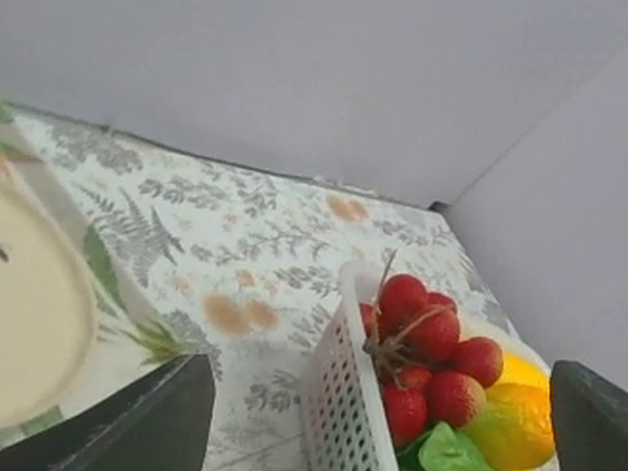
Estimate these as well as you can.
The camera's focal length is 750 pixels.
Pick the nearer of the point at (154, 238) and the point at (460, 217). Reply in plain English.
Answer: The point at (154, 238) is closer to the camera.
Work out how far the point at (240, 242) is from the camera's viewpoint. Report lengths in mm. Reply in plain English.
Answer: The point at (240, 242) sits about 671 mm away.
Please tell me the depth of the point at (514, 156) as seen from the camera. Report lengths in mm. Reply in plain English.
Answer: Looks like 1043 mm.
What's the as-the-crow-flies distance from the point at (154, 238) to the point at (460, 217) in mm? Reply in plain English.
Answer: Just about 593 mm.
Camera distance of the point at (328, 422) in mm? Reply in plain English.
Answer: Somewhere near 510 mm.
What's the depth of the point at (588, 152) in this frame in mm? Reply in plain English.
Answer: Looks like 974 mm.
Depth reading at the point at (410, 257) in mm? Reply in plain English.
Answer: The camera is 889 mm from the point at (410, 257).
